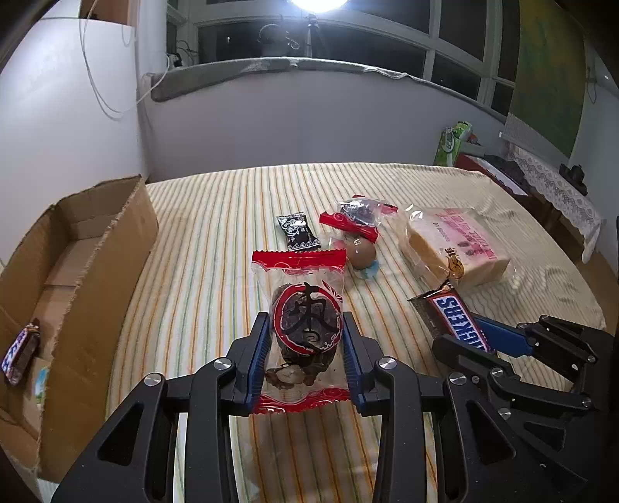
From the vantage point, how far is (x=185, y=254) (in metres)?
0.194

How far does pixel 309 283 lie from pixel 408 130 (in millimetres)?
891

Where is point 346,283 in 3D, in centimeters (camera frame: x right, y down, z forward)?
(3.2, 1.9, 18.1)

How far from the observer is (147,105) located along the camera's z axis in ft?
1.576

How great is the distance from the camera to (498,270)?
168 mm

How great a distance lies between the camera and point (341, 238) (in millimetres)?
211

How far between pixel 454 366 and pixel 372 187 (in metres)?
0.246

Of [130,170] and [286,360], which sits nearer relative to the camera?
[286,360]

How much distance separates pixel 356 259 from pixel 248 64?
655mm

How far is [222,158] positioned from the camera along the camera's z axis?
2.251ft

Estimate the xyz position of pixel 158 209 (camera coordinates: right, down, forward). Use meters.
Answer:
(-0.177, -0.058, 0.244)

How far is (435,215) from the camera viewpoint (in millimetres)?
193

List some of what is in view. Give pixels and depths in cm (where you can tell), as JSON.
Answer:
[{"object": "clear red-trimmed date packet", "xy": [302, 329]}, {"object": "striped cloth", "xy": [217, 240], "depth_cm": 20.9}]

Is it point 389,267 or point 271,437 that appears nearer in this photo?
point 271,437

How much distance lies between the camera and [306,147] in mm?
731

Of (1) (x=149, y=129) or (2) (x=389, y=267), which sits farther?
(1) (x=149, y=129)

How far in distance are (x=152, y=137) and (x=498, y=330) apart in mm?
856

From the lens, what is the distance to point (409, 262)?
0.653 ft
